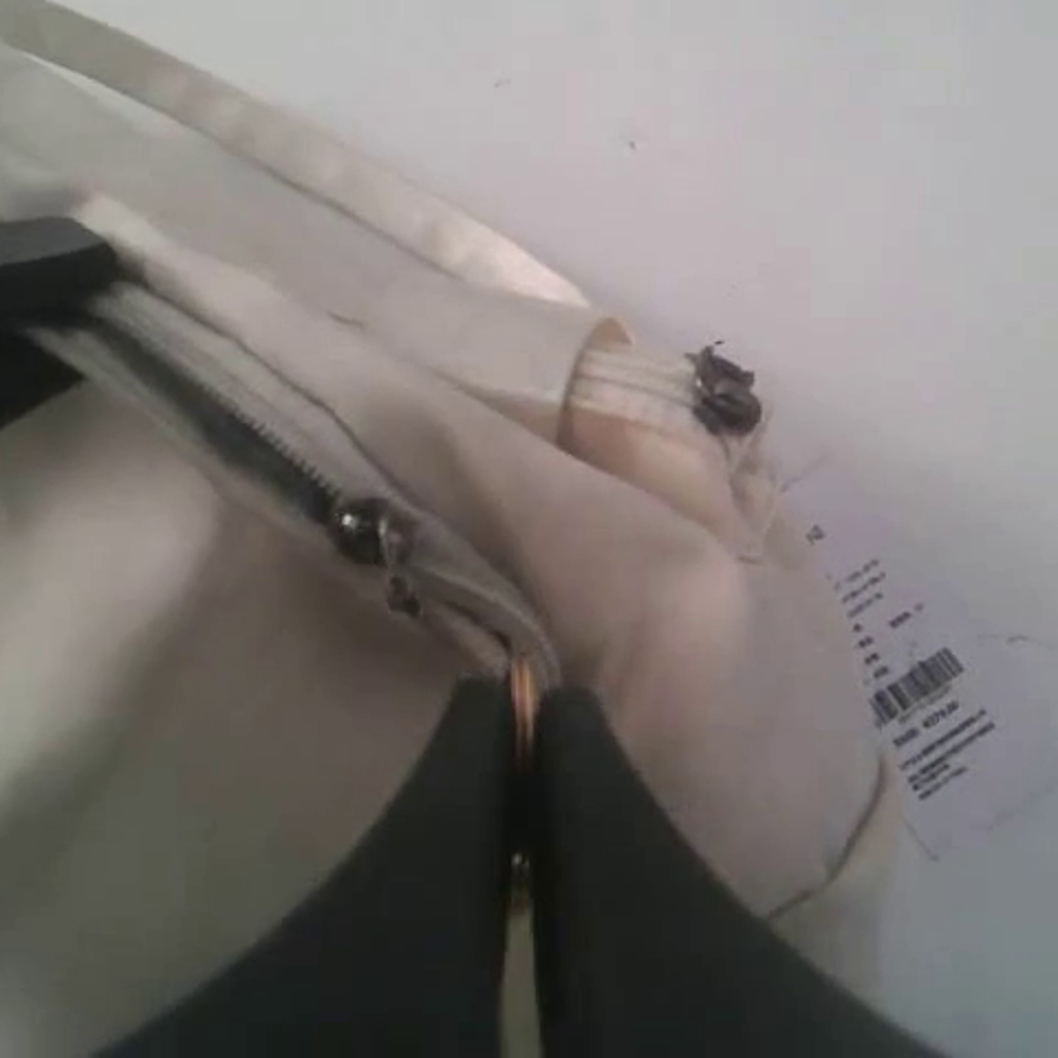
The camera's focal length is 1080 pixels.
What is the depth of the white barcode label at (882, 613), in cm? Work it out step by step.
Real span ~ 10.8 cm
Edge pixels: (800, 478), (1006, 815)
Span in pixels = sqrt((1006 - 800)**2 + (815 - 478)**2) = 395 px
Distance from the camera = focal length * real span / span in pixels = 1080 * 10.8 / 395 = 29.5 cm
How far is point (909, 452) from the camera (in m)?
0.327
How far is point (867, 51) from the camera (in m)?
0.359
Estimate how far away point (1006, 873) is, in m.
0.298
